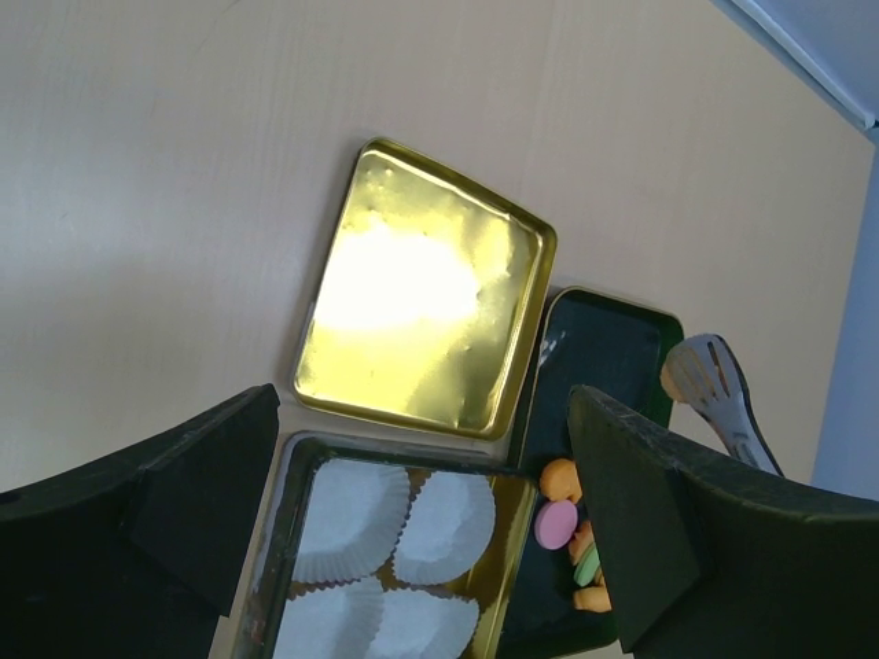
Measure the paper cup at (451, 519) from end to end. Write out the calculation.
Physical span ~ 8.0 cm
Edge pixels: (427, 584), (468, 476)
Apparent span = sqrt((468 - 427)**2 + (584 - 476)**2) = 116 px
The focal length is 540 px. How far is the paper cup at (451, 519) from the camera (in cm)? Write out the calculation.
Distance = focal length * physical span / apparent span = 540 * 8.0 / 116 = 37.2 cm
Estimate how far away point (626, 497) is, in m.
0.10
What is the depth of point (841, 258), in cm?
71.0
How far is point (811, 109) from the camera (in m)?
0.63
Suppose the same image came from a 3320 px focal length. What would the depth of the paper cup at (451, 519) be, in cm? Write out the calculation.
Distance = focal length * physical span / apparent span = 3320 * 8.0 / 116 = 229.0 cm
